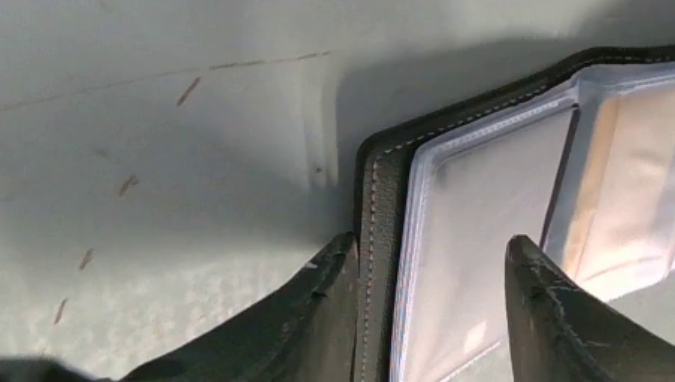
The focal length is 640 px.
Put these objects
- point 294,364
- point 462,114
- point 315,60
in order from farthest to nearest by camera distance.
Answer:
point 462,114 > point 315,60 > point 294,364

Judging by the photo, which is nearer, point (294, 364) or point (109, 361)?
point (294, 364)

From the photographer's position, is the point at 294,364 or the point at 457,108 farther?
the point at 457,108

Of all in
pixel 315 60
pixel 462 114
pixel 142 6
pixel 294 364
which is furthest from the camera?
pixel 462 114

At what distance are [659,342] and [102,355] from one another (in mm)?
104

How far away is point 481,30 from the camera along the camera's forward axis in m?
0.15

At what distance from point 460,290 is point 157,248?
84 millimetres

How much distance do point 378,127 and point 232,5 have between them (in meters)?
0.04

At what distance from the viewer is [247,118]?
12.5cm

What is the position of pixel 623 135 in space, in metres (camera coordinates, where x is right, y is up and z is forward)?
(0.083, 0.016, 0.177)

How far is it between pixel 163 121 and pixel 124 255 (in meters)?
0.03

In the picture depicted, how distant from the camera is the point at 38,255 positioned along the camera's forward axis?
117 millimetres

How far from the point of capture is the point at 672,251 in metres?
0.22

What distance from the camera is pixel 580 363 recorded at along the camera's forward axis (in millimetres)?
73

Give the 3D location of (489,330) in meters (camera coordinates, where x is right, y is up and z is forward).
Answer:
(0.047, -0.043, 0.196)

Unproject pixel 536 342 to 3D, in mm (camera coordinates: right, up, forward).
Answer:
(32, -24, 99)

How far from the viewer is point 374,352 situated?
0.17 metres

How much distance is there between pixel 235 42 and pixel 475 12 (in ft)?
0.19

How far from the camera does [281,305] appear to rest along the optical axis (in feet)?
0.34

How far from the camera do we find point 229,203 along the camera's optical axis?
0.13 metres

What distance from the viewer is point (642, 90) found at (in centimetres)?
17.0

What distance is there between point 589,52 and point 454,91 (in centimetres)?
4.9

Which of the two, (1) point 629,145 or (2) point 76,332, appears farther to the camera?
(1) point 629,145
